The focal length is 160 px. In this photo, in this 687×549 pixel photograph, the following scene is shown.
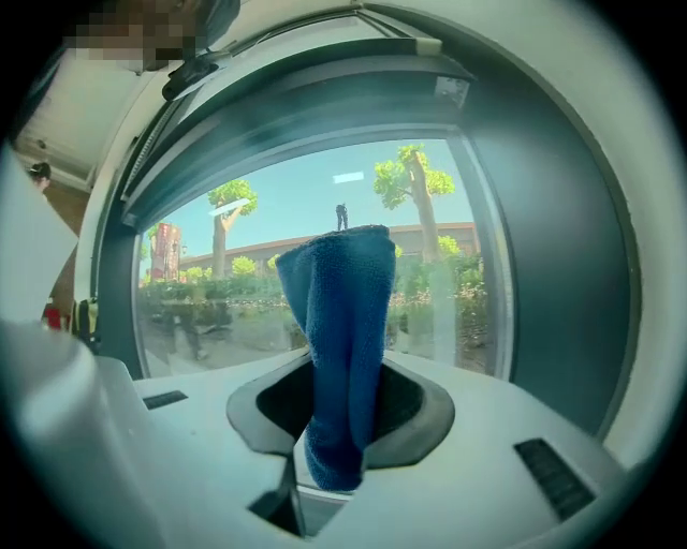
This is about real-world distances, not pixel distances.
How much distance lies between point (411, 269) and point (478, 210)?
109 millimetres

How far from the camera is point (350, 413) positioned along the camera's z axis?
0.071 meters

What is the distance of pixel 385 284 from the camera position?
78 mm

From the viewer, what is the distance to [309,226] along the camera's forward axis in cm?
22.1

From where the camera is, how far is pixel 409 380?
0.197 ft

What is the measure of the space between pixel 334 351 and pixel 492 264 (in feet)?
0.635

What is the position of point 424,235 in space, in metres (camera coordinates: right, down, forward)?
(0.101, -0.045, 0.187)

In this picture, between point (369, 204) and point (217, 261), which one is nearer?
point (369, 204)

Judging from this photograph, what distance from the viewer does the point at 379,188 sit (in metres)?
0.201

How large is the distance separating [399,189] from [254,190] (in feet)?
0.746

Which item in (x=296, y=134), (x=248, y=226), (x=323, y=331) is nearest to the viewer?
(x=323, y=331)

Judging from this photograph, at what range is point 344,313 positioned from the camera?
3.02 inches

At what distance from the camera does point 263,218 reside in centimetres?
23.5

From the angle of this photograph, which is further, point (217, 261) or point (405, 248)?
point (217, 261)

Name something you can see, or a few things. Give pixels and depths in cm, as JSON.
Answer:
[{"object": "blue cloth", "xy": [348, 323], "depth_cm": 7.6}]

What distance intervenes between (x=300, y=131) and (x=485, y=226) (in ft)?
0.855

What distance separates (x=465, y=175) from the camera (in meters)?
0.157

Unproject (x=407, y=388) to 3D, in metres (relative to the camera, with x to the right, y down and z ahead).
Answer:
(0.028, 0.053, 0.060)
